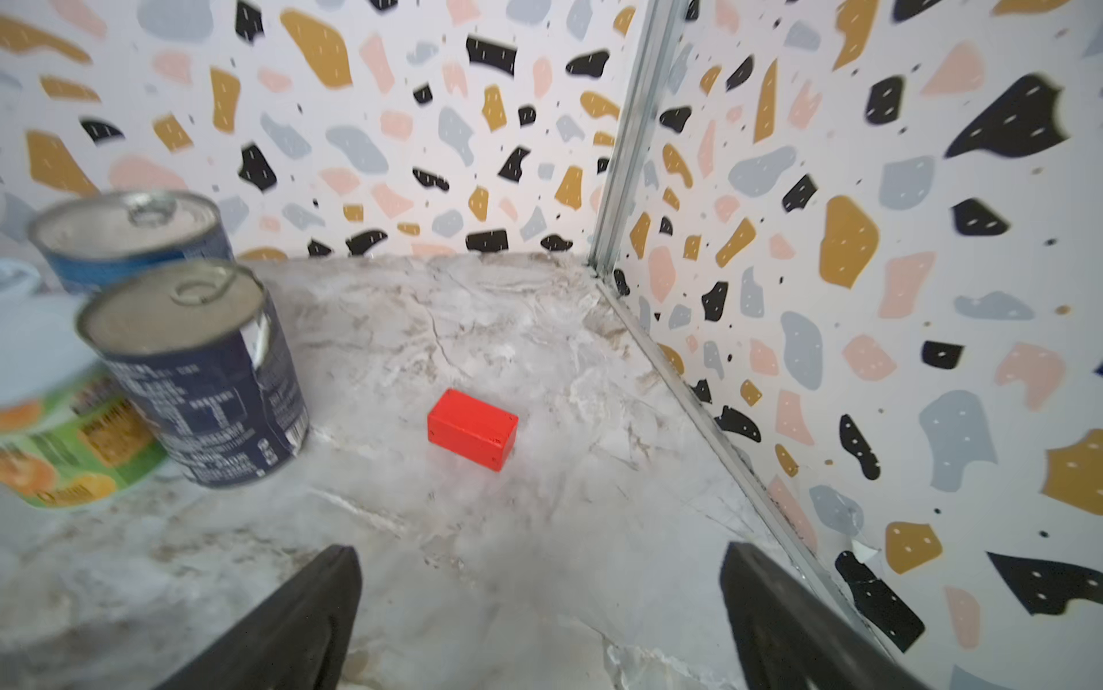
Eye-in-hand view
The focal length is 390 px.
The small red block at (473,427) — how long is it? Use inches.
about 2.4 in
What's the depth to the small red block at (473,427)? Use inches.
about 10.5 in
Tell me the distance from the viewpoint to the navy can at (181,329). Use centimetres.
about 18.7 cm
